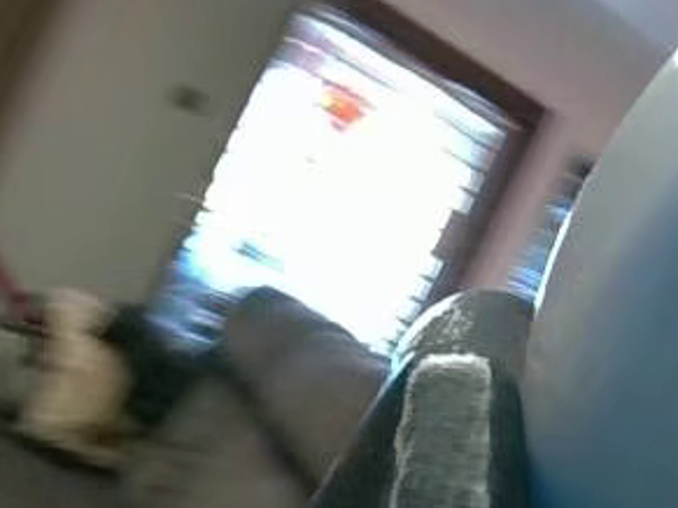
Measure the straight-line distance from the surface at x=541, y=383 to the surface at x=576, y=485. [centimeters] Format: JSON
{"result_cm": 0.8}
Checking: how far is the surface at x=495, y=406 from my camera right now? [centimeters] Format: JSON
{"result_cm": 6.8}
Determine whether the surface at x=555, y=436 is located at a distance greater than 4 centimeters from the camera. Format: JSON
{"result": true}
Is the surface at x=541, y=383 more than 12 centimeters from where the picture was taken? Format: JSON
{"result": false}
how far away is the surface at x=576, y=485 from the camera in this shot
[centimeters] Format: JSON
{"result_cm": 6.4}
